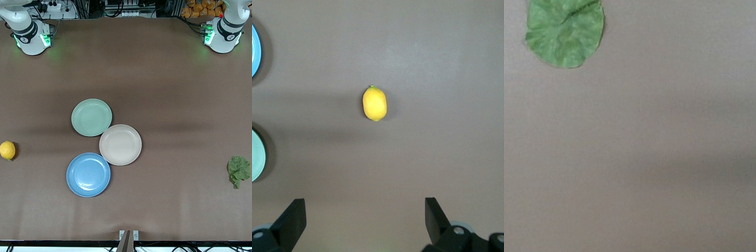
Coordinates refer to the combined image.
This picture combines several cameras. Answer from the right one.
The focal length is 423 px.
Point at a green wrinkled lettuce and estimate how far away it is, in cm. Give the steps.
Location: (565, 24)
Edges: (527, 9), (602, 9)
Size in the image = 602 - 527 = 75 px
Physical size ~ 10.0 cm
Distance from the camera = focal length * physical size / size in the image = 423 * 10.0 / 75 = 56.4 cm
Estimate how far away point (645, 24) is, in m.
0.565
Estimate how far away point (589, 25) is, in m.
0.560
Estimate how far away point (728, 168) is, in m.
0.595
